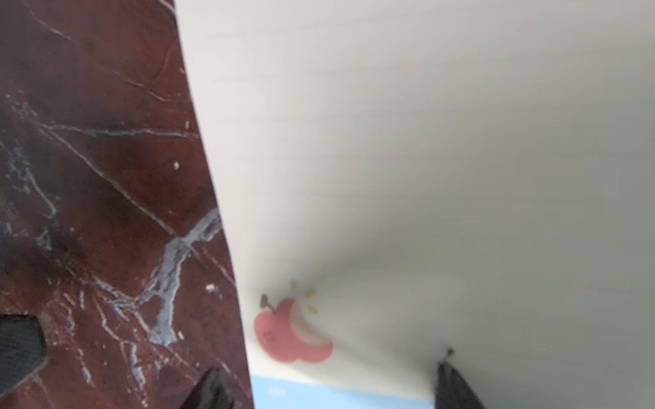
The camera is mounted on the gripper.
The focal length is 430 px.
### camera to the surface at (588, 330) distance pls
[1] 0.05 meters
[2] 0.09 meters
[2] 0.09 meters

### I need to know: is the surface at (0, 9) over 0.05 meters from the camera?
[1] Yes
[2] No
[1] Yes

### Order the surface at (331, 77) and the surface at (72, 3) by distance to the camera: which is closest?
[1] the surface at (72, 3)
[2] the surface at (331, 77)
[2] the surface at (331, 77)

